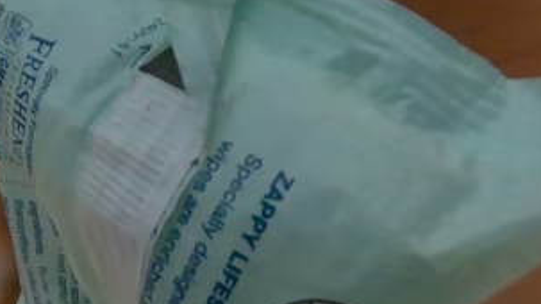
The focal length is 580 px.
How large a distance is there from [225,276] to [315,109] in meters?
0.03

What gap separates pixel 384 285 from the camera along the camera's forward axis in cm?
6.7

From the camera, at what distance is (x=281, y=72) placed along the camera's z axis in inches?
3.24

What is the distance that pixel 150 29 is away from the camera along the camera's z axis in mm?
93

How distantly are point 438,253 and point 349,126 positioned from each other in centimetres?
1.9

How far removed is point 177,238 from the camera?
2.91 inches

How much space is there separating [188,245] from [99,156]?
0.03m

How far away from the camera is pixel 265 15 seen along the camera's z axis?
0.09m

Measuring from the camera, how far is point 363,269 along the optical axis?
0.07 meters

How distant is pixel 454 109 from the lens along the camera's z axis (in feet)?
0.27

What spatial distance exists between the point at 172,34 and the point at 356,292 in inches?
1.90

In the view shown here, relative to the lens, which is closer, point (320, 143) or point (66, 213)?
point (320, 143)

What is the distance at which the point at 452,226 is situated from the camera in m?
0.07

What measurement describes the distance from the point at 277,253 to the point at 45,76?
56 millimetres

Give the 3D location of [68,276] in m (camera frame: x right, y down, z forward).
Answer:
(-0.041, 0.025, 0.111)

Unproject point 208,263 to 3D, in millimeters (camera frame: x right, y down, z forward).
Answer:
(-8, 14, 72)

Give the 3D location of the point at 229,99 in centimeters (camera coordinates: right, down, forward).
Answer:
(-0.6, -0.7, 8.0)

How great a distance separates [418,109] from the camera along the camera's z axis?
80mm

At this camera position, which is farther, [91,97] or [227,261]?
[91,97]
